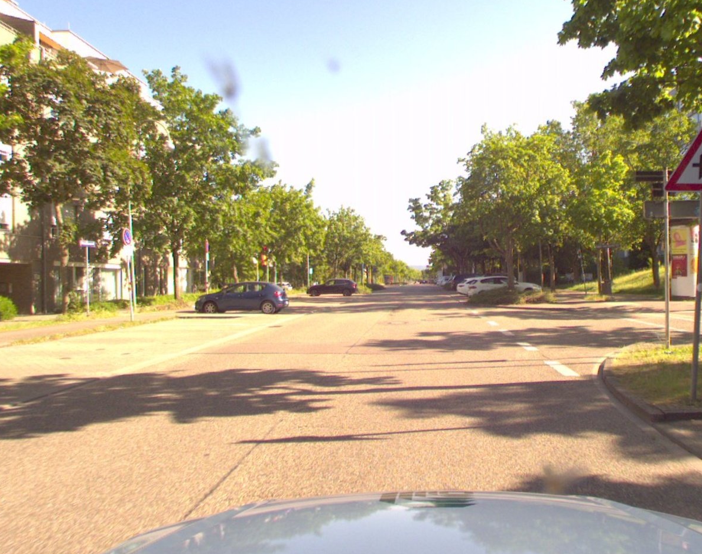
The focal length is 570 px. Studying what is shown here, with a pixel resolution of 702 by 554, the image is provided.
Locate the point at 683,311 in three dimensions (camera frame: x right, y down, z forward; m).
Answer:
(13.65, 1.39, 21.96)

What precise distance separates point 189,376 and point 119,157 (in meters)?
12.7

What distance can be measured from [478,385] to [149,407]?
4.18 m

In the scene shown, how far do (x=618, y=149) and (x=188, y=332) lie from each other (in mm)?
27427

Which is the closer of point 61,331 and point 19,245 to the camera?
point 61,331

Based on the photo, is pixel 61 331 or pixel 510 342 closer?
pixel 510 342

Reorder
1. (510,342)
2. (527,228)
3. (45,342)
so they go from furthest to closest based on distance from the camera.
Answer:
(527,228) → (45,342) → (510,342)

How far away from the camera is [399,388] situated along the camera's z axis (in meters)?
7.71

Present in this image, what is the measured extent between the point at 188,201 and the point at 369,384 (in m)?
23.6

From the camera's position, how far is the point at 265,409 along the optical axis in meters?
6.81

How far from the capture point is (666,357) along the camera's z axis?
8993 mm

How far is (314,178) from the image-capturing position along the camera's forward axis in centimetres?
4868

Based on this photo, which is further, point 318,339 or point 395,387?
point 318,339

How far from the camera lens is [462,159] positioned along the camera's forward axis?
32287 mm

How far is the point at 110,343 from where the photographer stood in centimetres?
1525

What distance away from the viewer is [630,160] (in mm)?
33680

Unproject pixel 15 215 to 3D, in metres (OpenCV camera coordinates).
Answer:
(-14.36, -2.63, 26.93)

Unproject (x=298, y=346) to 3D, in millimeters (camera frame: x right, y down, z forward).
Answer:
(-1087, 1526, 12974)

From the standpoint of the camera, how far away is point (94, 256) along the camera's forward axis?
32.8m

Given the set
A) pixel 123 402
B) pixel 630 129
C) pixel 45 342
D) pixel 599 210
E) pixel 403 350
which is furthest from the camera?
pixel 599 210

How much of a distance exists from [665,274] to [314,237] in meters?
26.2

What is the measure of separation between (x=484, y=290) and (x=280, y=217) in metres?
20.0

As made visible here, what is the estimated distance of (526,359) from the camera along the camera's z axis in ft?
32.3
